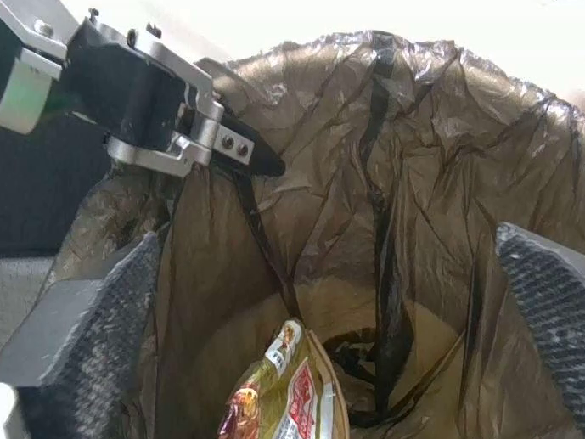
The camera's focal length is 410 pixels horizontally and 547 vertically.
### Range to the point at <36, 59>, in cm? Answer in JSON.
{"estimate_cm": 16.2}

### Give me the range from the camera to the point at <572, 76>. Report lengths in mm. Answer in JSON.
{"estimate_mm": 673}

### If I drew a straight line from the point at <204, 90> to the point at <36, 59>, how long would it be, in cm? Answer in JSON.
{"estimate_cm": 7.3}

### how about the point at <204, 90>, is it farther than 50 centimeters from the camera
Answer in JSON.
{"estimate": false}

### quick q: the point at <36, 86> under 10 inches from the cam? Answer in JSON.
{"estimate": true}

